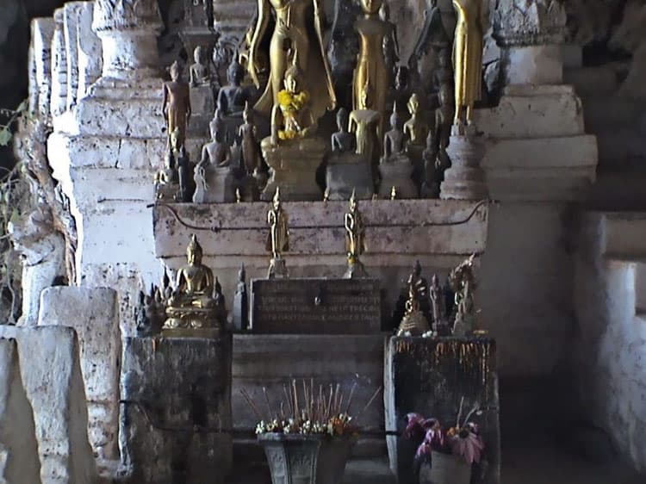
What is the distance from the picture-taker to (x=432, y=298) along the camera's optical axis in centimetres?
468

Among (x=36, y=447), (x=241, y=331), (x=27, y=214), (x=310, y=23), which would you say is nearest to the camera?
(x=36, y=447)

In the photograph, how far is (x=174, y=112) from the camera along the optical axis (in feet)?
18.9

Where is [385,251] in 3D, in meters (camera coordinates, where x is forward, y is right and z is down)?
(5.35, 0.32, 0.05)

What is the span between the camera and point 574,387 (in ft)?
19.6

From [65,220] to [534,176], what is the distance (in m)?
3.60

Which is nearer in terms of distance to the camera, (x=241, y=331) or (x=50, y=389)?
(x=50, y=389)

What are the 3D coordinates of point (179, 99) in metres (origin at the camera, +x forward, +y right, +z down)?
(5.78, -0.79, -0.79)

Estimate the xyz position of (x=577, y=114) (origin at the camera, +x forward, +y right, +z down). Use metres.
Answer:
(5.93, 1.45, -0.73)

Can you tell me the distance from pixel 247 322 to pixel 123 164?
182cm

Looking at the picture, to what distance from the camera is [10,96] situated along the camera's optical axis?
30.2 feet

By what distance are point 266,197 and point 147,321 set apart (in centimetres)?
121

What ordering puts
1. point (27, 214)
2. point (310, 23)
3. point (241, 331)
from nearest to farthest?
point (241, 331) → point (310, 23) → point (27, 214)

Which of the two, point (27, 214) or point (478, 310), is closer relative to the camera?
point (478, 310)

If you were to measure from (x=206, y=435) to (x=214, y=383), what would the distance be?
221 mm

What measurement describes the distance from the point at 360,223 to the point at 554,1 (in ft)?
6.42

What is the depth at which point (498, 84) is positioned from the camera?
6.22 meters

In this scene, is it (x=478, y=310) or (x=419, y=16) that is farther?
(x=419, y=16)

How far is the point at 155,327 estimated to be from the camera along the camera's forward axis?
4602 mm

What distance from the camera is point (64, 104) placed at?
7.73 m

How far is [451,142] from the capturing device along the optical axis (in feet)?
18.0

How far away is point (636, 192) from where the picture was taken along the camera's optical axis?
20.8 ft

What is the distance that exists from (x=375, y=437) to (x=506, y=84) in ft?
7.75
